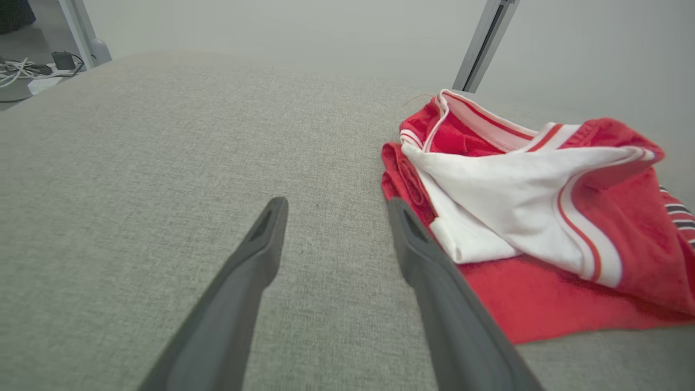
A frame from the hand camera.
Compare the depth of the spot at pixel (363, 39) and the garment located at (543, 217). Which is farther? The spot at pixel (363, 39) is further away.
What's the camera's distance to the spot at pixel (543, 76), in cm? It's roughly 65.2 centimetres from the lens.
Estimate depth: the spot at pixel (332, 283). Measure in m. Somewhere near 0.143 metres.
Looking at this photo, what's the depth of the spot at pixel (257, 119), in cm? The spot at pixel (257, 119) sits about 24.6 centimetres away.
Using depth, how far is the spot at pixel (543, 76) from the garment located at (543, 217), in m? About 0.698 metres apart.
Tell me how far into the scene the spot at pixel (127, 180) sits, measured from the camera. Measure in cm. The camera is 17.5 centimetres from the spot at pixel (127, 180).
